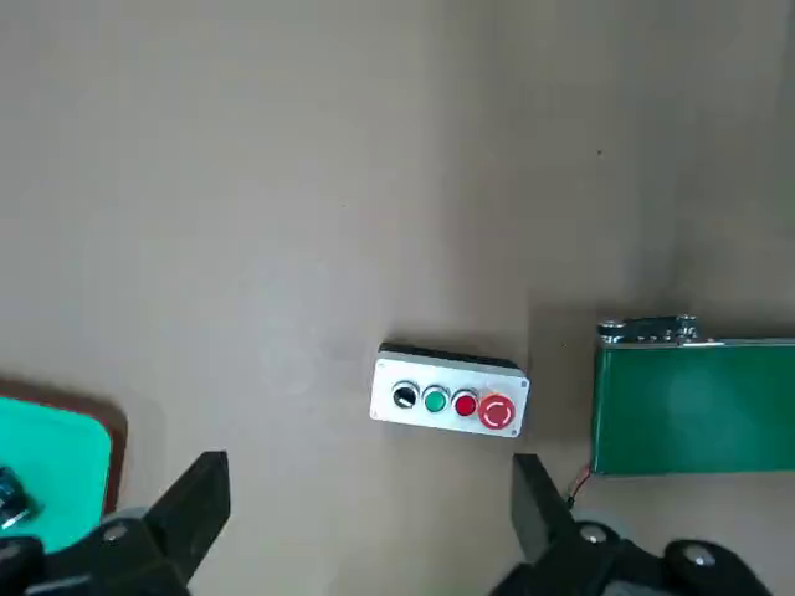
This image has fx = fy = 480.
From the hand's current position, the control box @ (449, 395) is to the right.
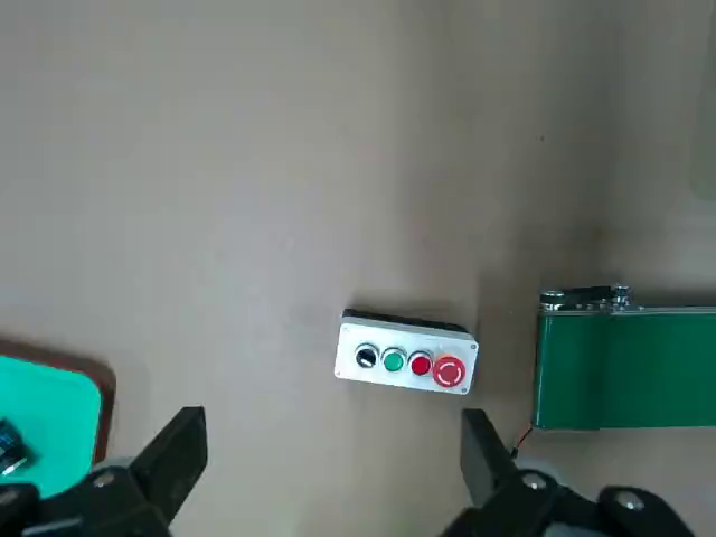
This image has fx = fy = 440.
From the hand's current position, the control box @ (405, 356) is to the right.
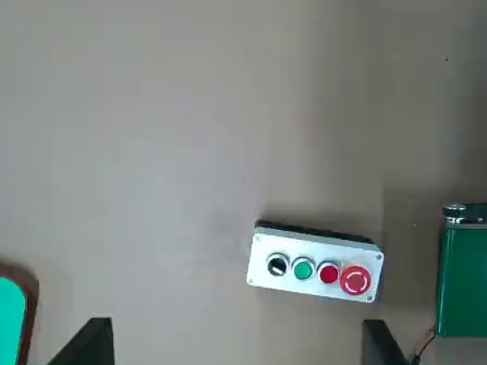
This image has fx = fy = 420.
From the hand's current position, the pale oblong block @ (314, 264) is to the right.
